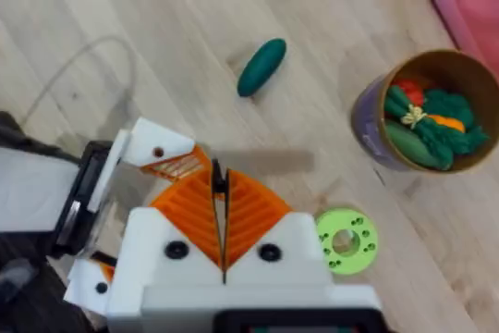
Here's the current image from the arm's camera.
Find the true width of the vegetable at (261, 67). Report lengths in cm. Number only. 3.4
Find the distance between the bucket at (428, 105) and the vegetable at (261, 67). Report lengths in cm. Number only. 20.5
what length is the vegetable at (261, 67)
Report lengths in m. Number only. 0.092
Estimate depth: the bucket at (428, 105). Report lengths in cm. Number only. 40.6
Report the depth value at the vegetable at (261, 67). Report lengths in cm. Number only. 43.6
